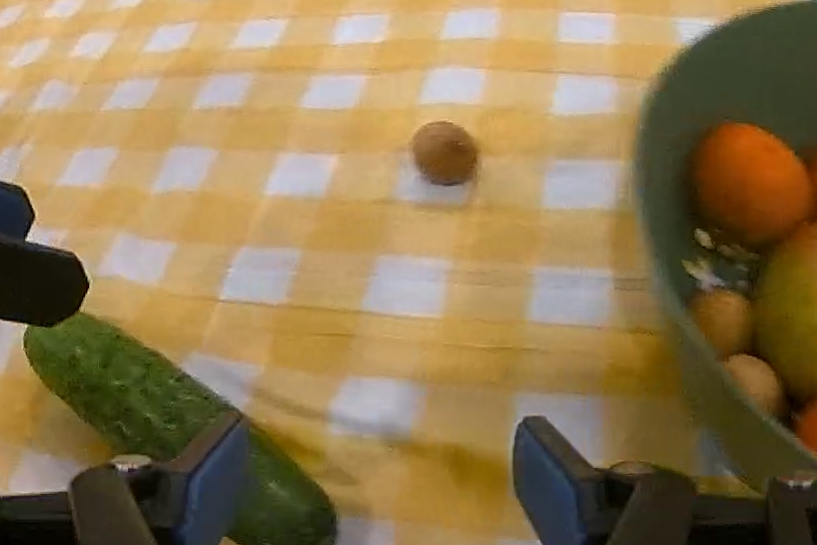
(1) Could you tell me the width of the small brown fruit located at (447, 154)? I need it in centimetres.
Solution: The small brown fruit located at (447, 154): about 2.7 centimetres.
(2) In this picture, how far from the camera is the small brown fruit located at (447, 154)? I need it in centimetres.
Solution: 30.8 centimetres, roughly.
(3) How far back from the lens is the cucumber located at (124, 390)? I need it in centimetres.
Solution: Estimated at 24.4 centimetres.
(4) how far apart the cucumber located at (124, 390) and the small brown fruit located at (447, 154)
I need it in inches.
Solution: I'd say 6.2 inches.
